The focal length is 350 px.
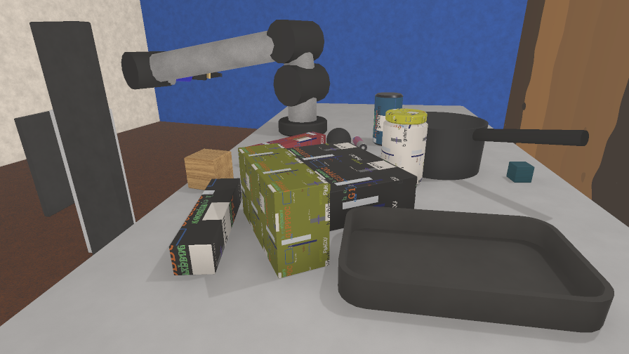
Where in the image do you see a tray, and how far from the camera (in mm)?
(469, 263), 403 mm

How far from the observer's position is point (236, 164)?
0.744m

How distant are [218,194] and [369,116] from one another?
796mm

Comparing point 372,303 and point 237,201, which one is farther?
point 237,201

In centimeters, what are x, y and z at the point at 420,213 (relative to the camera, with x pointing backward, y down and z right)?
(-45.9, 4.8, 13.8)

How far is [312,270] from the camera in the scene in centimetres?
39.8

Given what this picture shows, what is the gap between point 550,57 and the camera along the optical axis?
1053 mm

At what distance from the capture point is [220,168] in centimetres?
60.9

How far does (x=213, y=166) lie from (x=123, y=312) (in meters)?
0.292

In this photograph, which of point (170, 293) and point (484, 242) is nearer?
point (170, 293)

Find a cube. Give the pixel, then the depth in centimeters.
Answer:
[208,167], 59.3 centimeters

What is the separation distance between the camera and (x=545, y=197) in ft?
1.887

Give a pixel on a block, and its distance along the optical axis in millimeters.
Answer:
(520, 171), 629 millimeters

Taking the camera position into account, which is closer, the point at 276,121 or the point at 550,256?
the point at 550,256

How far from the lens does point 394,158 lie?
599 millimetres

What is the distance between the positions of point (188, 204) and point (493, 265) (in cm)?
44.0

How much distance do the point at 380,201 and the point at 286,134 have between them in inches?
20.10

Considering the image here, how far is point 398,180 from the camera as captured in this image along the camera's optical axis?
1.631 feet

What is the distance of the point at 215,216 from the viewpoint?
0.438 metres

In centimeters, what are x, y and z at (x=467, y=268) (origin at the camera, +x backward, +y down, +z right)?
(-39.3, 10.2, 17.1)

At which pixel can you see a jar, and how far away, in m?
(405, 140), 0.582 m
